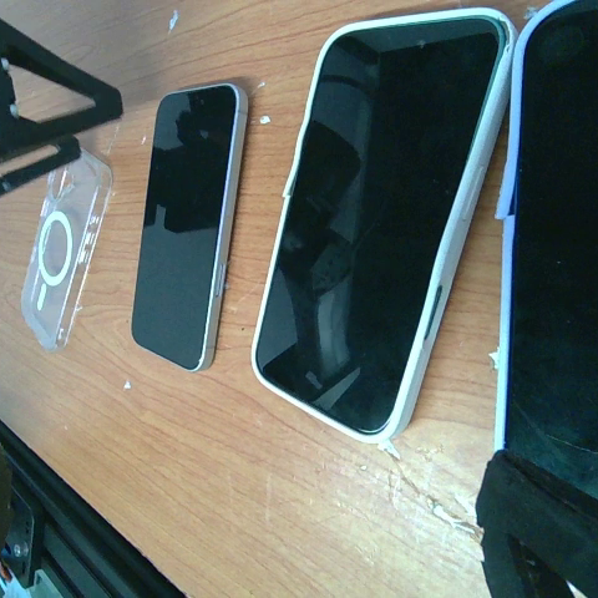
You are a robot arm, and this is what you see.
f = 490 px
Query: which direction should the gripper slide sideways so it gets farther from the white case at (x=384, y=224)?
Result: left
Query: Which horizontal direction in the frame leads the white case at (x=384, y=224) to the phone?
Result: left
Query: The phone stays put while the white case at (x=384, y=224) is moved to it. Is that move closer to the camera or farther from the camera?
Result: farther
